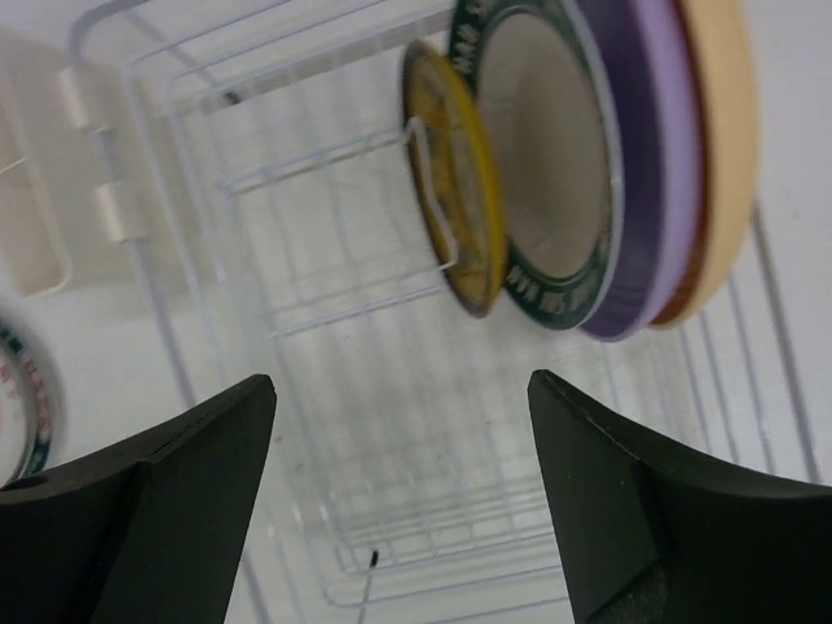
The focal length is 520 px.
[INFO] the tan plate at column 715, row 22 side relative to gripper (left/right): right
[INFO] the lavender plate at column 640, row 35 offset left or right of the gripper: right: 75 mm
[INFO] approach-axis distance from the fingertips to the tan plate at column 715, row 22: 80 mm
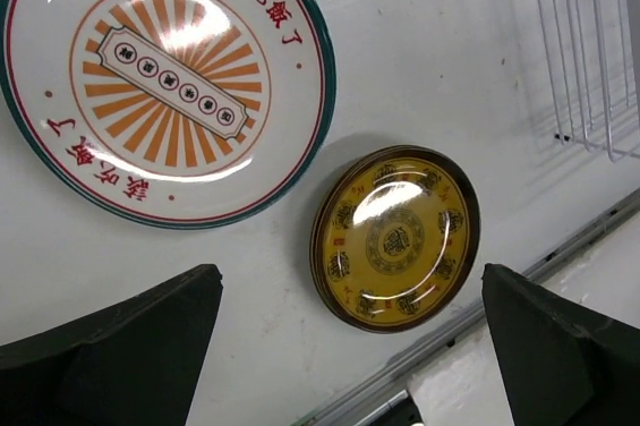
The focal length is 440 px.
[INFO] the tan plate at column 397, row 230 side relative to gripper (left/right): right
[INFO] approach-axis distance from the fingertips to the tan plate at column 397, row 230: 141 mm
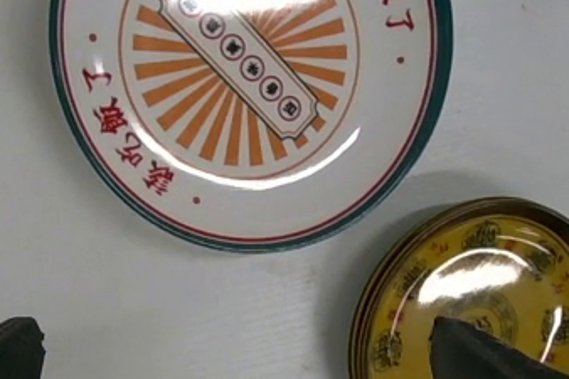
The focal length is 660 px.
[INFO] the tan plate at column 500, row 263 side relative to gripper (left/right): right
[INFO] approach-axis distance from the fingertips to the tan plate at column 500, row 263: 138 mm
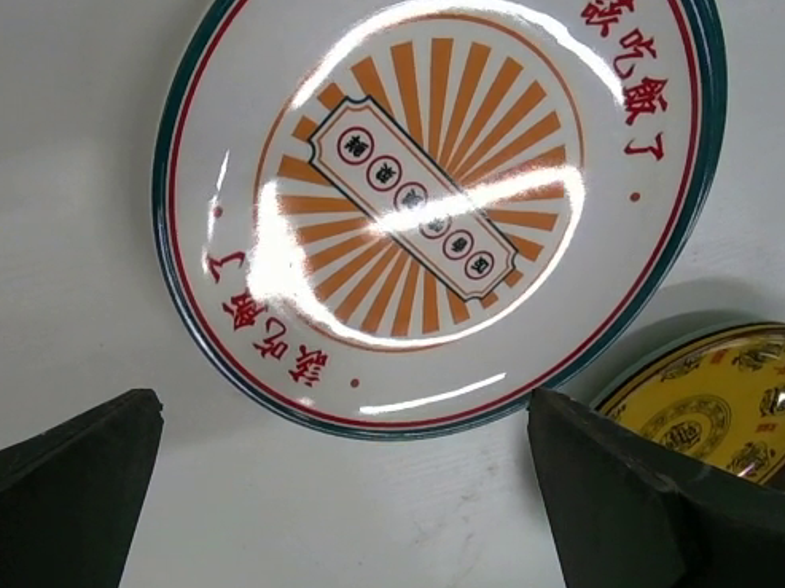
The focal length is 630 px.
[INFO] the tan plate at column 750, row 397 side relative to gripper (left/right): right
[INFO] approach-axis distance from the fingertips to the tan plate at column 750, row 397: 81 mm
